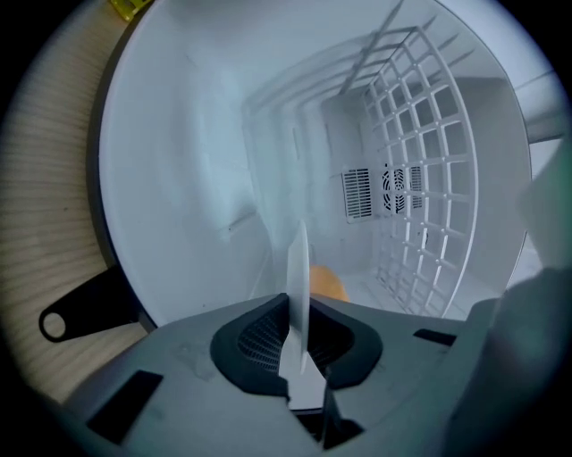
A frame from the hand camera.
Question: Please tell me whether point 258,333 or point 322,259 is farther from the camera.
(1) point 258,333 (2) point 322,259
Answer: 2

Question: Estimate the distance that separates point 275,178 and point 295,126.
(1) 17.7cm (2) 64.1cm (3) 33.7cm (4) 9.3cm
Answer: 4

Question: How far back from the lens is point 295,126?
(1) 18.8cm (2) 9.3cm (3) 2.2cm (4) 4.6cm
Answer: 1

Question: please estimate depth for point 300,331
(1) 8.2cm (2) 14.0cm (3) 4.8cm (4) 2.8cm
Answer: 1

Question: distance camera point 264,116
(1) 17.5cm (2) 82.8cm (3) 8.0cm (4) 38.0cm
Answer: 1

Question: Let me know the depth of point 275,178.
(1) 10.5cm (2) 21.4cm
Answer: 2

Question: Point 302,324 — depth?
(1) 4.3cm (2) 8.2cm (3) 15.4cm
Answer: 2

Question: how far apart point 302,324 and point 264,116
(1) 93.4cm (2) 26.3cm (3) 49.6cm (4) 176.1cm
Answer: 2

